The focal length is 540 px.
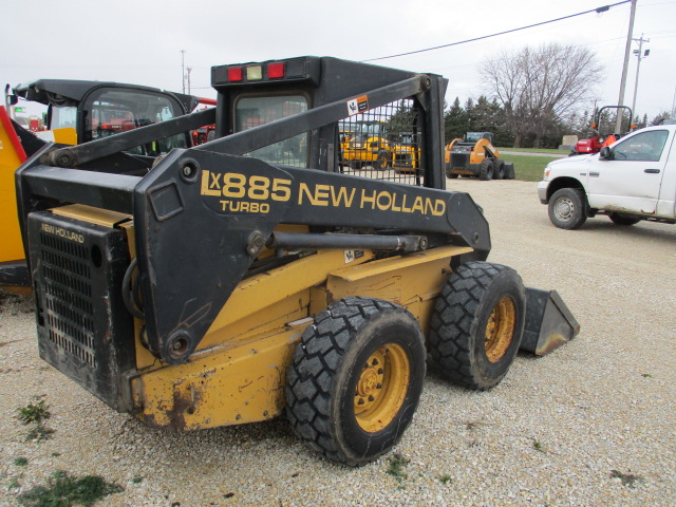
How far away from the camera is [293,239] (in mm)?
2545

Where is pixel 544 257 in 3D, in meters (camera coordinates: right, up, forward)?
(2.99, -0.05, 7.79)

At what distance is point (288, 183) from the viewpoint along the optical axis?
7.95ft

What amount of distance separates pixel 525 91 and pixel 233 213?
58.2 m

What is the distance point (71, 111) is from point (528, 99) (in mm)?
54472

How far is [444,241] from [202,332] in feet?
6.30

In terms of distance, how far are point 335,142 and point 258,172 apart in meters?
0.77

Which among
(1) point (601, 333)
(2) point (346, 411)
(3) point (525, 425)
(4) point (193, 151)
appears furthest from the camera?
(1) point (601, 333)

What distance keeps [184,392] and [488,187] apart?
52.6 feet

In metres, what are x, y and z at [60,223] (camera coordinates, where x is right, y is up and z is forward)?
(-1.25, 0.14, 2.42)

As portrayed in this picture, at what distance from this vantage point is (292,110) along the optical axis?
3.04 m

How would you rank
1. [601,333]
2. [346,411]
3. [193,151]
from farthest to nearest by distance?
[601,333], [346,411], [193,151]

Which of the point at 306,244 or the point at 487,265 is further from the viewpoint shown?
the point at 487,265

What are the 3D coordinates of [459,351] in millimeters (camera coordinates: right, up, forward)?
(764, -612, 3373)

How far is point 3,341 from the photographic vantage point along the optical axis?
4250 millimetres

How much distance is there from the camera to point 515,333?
3785 millimetres

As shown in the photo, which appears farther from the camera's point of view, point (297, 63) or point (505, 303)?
point (505, 303)

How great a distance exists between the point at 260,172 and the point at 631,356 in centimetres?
355

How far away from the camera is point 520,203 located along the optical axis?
44.8 ft

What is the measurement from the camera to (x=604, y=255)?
7.96 m

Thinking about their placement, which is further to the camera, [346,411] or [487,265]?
[487,265]

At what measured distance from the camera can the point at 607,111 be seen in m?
16.5

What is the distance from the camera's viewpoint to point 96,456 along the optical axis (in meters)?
2.73
